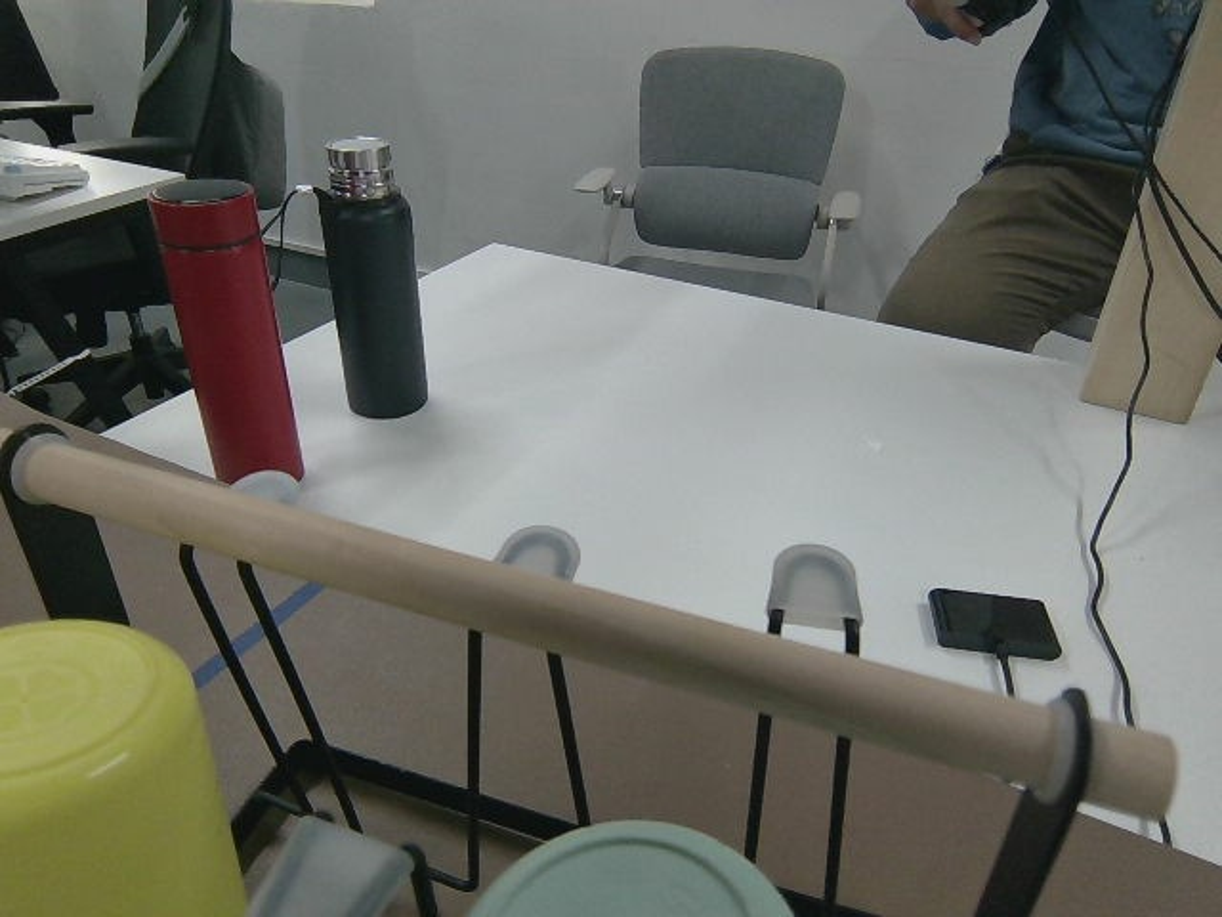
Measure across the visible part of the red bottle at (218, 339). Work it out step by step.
Actual size ≈ 6.2 cm
Endpoints: (184, 347), (277, 328)
Apparent size = sqrt((277 - 184)^2 + (347 - 328)^2) = 95 px
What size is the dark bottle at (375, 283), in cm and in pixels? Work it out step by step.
Actual size ≈ 22.9 cm
Endpoints: (353, 139), (396, 415)
Apparent size = sqrt((396 - 353)^2 + (415 - 139)^2) = 279 px
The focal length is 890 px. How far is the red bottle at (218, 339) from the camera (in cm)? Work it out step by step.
Distance from the camera = focal length * actual size / apparent size = 890 * 6.2 / 95 = 58.1 cm
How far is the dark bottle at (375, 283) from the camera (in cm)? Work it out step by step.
Distance from the camera = focal length * actual size / apparent size = 890 * 22.9 / 279 = 73.1 cm
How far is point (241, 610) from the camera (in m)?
0.42
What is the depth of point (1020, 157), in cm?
115.9
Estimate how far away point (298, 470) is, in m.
0.69
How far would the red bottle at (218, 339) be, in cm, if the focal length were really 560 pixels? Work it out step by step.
Distance from the camera = focal length * actual size / apparent size = 560 * 6.2 / 95 = 36.5 cm
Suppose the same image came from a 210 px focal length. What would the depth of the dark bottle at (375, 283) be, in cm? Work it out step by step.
Distance from the camera = focal length * actual size / apparent size = 210 * 22.9 / 279 = 17.2 cm
